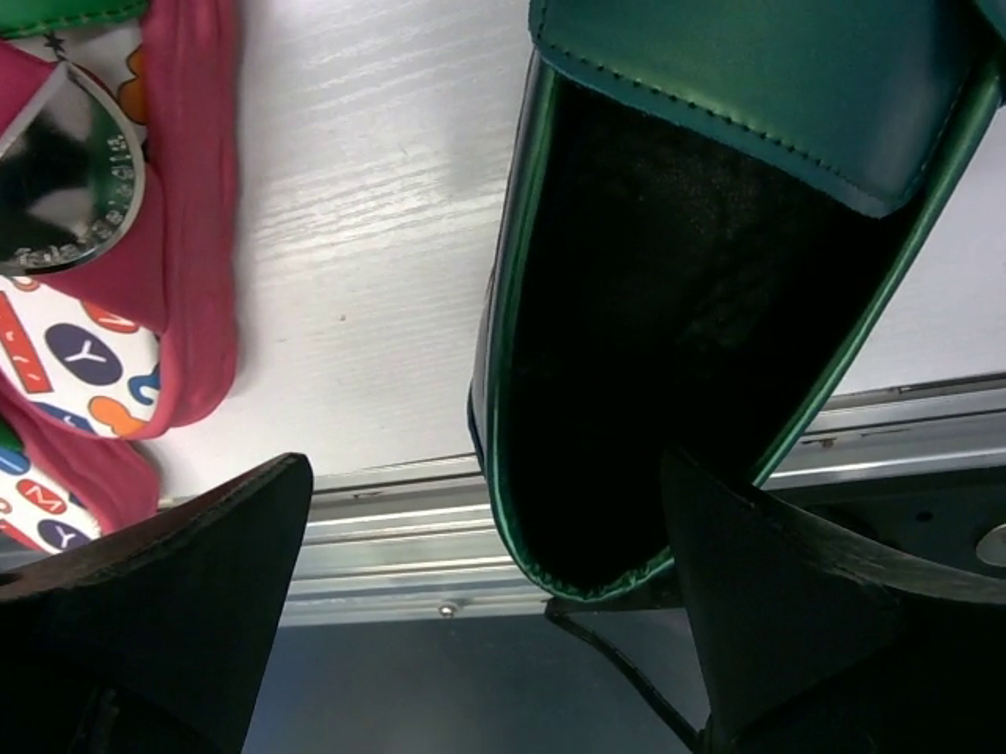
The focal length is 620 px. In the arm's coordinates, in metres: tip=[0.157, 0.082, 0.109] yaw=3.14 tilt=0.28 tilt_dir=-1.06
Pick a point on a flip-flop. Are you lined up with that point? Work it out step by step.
Flip-flop: pixel (117, 297)
Where the gripper would land: (525, 288)
Gap right in the picture ~ -0.114 m
Gap up in the picture ~ 0.019 m
Picture right, in the arm's axes = (cos(yaw), sin(yaw)) = (cos(3.14), sin(3.14)) = (-1.000, 0.002)
Picture up, in the arm's axes = (-sin(yaw), cos(yaw)) = (-0.002, -1.000)
Move = gap right * picture right + gap up * picture up = -0.114 * (-1.000, 0.002) + 0.019 * (-0.002, -1.000) = (0.114, -0.019) m
New position = tip + move = (0.157, 0.082) + (0.114, -0.019) = (0.271, 0.063) m
Length of the move = sqrt(0.114**2 + (-0.019)**2) = 0.116 m
Lined up (within 0.02 m)? 0.116 >= 0.02, so no
